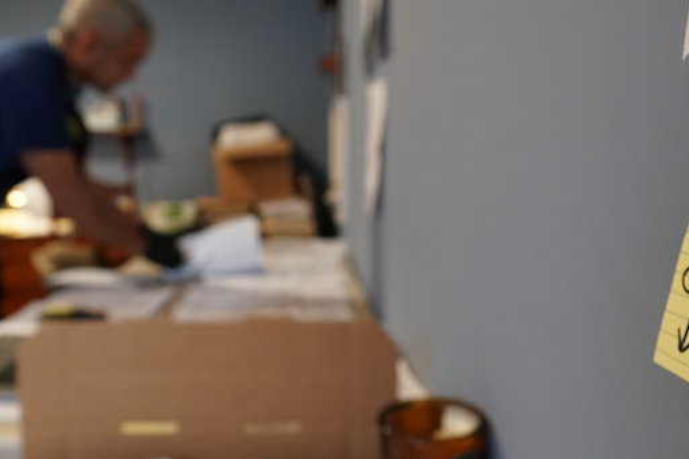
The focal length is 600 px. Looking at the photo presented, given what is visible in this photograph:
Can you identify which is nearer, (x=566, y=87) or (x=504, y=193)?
(x=566, y=87)

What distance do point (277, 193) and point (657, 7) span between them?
2747 millimetres

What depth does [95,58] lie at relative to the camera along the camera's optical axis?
1.45m

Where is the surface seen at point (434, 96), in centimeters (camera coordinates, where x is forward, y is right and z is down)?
(71, 10, -16)

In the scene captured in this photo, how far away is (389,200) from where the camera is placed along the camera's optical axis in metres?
1.07

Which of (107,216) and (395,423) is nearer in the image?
(395,423)

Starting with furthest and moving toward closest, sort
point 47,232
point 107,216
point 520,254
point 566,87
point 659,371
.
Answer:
point 47,232
point 107,216
point 520,254
point 566,87
point 659,371

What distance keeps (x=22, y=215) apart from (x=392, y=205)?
274 centimetres

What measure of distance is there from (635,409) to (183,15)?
338 centimetres

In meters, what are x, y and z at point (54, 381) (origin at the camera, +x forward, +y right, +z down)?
(0.65, -0.32, 0.17)

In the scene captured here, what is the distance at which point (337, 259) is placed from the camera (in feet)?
6.12

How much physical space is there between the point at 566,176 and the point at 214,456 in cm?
50

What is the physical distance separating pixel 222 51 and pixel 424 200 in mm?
2807

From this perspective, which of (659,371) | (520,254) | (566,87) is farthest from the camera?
(520,254)

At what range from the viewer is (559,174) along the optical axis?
15.2 inches

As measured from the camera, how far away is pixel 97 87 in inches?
59.4

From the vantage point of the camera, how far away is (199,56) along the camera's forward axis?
3283mm

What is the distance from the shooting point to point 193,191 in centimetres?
338

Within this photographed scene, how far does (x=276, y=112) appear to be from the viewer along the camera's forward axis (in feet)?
11.0

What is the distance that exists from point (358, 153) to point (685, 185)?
1.37 meters

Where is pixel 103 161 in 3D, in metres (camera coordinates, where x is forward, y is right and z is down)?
(3.33, -1.38, -0.39)

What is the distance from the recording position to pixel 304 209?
2.53 meters

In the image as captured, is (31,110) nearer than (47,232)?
Yes
